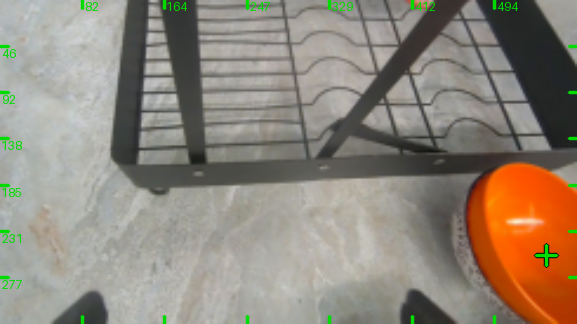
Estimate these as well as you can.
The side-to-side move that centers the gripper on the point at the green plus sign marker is 9.5 inches right.
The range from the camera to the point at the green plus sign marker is 9.8 inches.
